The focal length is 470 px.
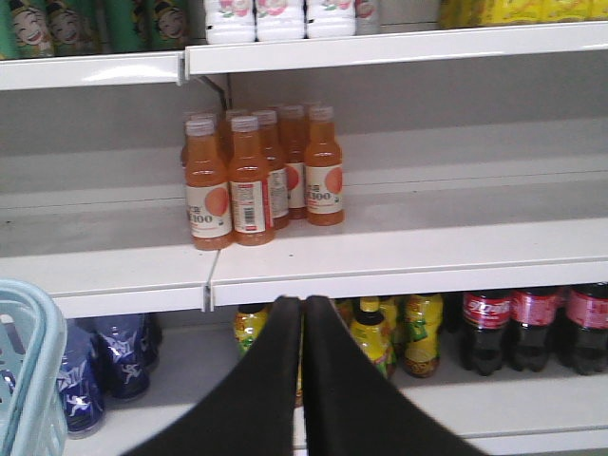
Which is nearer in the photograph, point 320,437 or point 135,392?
point 320,437

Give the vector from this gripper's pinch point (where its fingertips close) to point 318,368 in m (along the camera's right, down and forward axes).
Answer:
(0.003, -0.003, -0.037)

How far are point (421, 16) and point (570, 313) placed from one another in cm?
59.2

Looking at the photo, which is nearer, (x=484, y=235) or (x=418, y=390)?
(x=484, y=235)

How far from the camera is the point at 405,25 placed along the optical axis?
33.96 inches

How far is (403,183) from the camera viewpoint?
94.9 cm

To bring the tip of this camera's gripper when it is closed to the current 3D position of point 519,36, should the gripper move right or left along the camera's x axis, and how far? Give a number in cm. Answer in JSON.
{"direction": "right", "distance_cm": 24.1}

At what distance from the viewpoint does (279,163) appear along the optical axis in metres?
0.761

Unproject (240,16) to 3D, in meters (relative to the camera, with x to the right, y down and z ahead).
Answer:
(-0.078, -0.250, 0.597)

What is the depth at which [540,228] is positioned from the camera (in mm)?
745

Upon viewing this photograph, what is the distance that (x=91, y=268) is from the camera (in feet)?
2.283

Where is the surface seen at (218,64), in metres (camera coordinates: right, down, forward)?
(-0.093, -0.167, 0.526)

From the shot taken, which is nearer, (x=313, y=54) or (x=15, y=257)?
(x=313, y=54)

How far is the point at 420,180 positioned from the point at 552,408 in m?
0.459

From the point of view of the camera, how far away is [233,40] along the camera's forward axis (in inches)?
23.67

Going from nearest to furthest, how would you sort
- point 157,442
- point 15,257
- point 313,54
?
point 157,442
point 313,54
point 15,257

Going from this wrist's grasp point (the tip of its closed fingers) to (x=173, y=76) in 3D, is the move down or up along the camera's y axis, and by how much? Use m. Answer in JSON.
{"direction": "up", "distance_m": 0.184}

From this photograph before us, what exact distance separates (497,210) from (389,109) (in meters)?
0.274

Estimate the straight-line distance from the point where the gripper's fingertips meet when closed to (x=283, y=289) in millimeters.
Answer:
521

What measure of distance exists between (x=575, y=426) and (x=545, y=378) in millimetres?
109

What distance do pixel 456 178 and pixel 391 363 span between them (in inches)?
15.28

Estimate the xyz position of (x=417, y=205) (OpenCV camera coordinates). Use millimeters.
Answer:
(212, -15, 870)

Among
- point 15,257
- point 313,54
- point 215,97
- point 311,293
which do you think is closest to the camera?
point 313,54

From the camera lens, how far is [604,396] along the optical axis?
80.1 centimetres

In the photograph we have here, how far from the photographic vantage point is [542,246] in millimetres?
683

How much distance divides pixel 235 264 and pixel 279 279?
0.271 ft

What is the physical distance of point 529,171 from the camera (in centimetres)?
94.7
